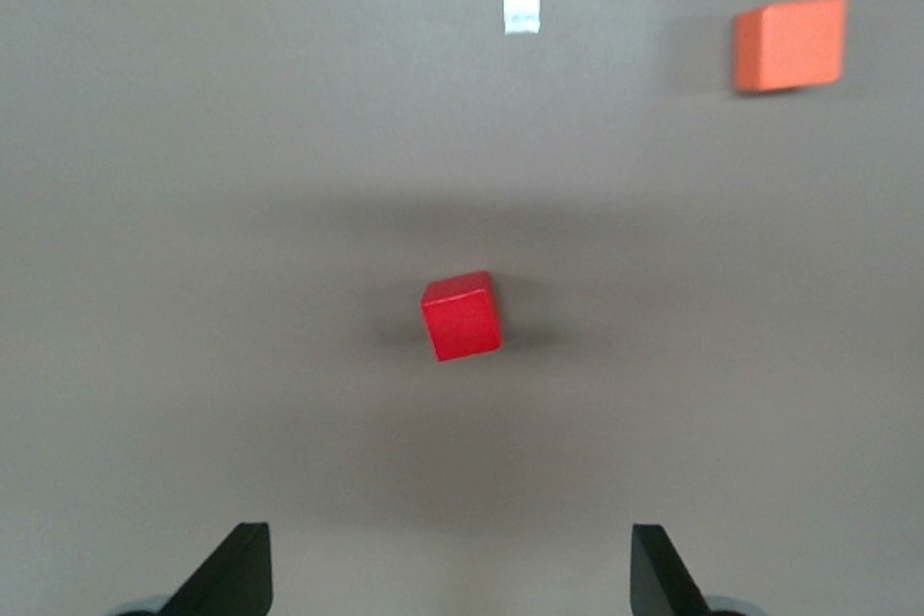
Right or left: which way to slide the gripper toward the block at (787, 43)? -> Right
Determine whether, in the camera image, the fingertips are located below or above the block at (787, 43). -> Below
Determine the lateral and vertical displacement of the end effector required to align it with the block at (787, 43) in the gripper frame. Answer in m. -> Right: 0.19m, up: 0.21m
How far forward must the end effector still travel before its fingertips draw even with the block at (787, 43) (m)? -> ~0.23m
